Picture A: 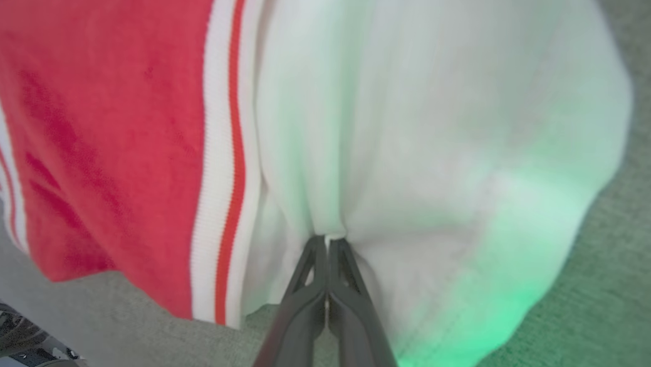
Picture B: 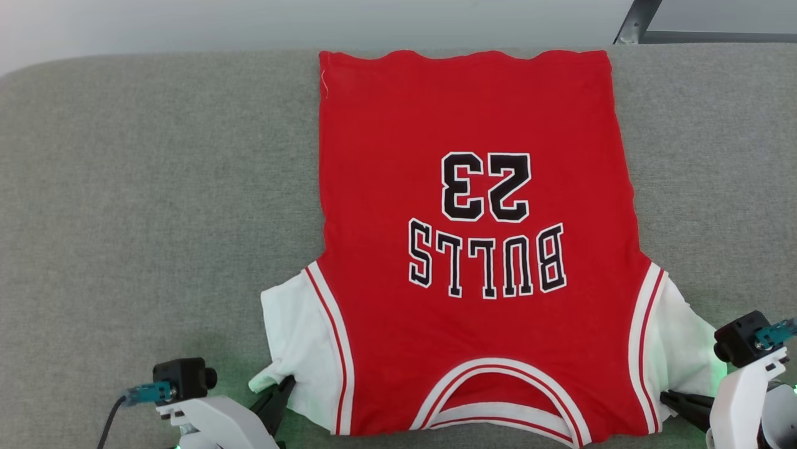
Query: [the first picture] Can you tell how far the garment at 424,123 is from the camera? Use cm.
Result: 6.8 centimetres
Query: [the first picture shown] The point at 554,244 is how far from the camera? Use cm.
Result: 6.4 centimetres
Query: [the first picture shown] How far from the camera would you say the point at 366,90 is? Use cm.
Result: 7.2 centimetres
